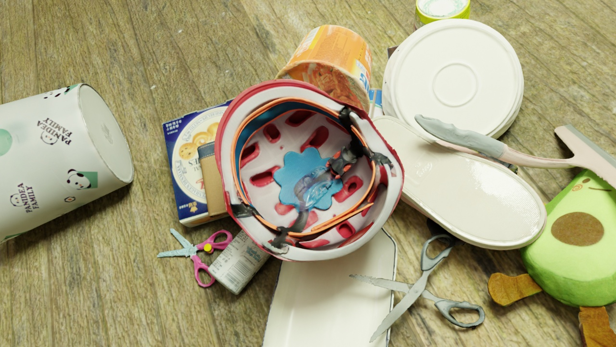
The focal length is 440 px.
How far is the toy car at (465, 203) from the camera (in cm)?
61.8
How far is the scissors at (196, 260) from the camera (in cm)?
69.0
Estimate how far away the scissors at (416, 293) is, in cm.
56.0
